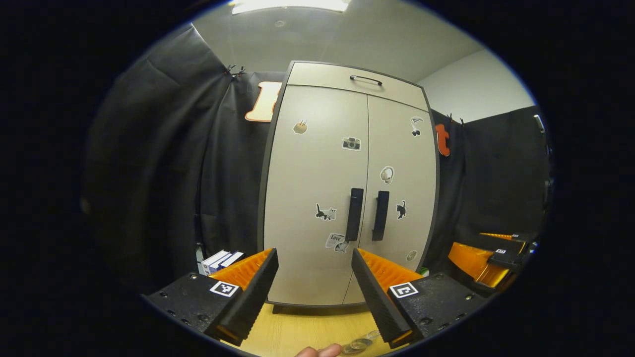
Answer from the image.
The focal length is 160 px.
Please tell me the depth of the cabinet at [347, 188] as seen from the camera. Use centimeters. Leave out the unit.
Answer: 38.5
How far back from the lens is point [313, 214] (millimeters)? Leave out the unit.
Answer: 375
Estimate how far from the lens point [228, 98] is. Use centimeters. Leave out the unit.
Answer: 69.3
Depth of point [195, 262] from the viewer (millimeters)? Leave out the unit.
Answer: 518
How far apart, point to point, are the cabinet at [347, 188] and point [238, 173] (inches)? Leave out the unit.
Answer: 21.9
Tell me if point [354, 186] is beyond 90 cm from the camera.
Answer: nope
